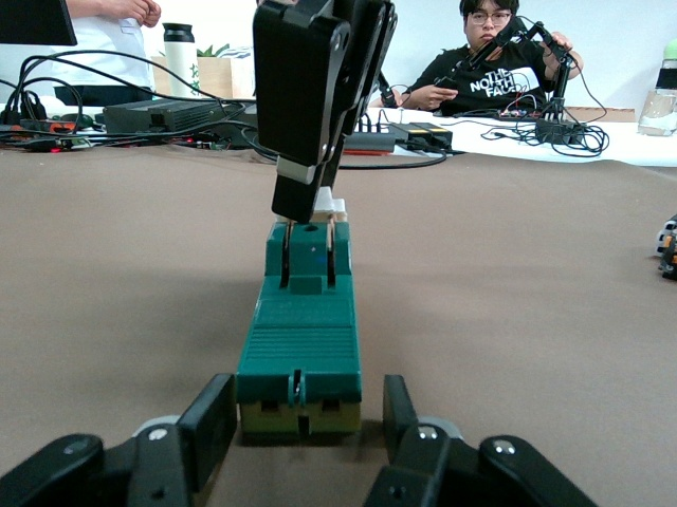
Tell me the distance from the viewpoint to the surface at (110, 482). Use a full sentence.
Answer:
From where the picture was taken, the surface at (110, 482) is about 10.2 cm away.
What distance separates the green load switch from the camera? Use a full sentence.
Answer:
The green load switch sits 15.6 cm from the camera.
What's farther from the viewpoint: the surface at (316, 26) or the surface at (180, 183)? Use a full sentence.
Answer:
Looking at the surface at (316, 26) and the surface at (180, 183), the one further back is the surface at (180, 183).
